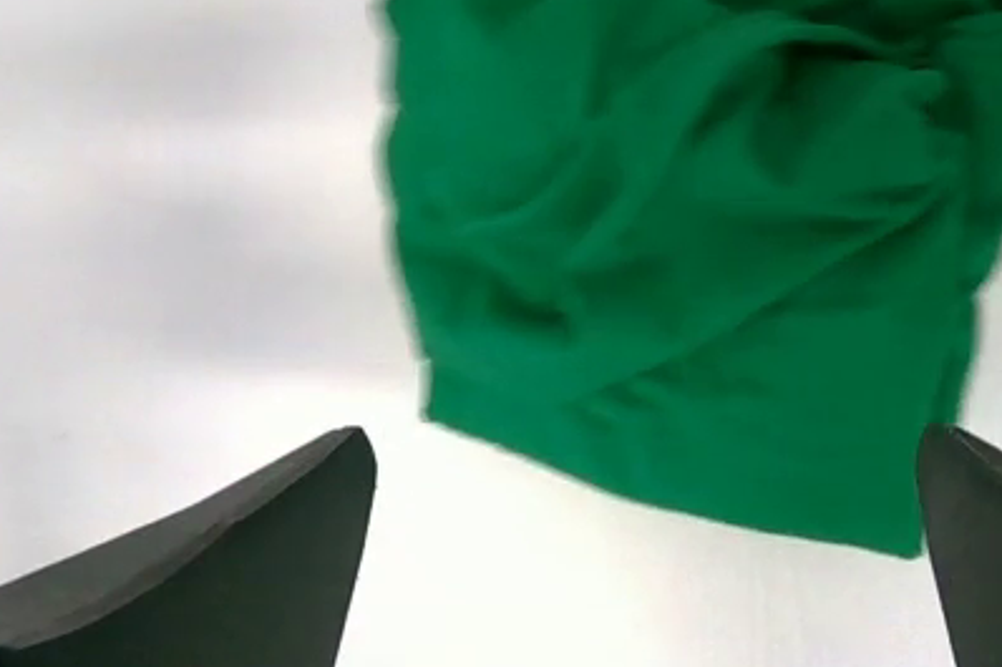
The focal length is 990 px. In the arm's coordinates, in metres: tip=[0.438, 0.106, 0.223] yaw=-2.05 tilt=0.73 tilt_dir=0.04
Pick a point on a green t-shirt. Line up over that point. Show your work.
Green t-shirt: at (706, 202)
Where the gripper would land: (878, 251)
Offset right in the image ≈ -0.053 m
Offset up in the image ≈ 0.014 m
Image right, in the arm's axes = (cos(yaw), sin(yaw)) = (cos(-2.05), sin(-2.05)) = (-0.461, -0.887)
Image up, in the arm's axes = (-sin(yaw), cos(yaw)) = (0.887, -0.461)
Move = offset right × image right + offset up × image up = -0.053 × (-0.461, -0.887) + 0.014 × (0.887, -0.461) = (0.037, 0.041) m
Target = tip + move = (0.438, 0.106) + (0.037, 0.041) = (0.475, 0.147) m
Distance to move = √(0.037² + 0.041²) = 0.055 m
Already lined up (within 0.02 m)? 0.055 ≥ 0.02, so no
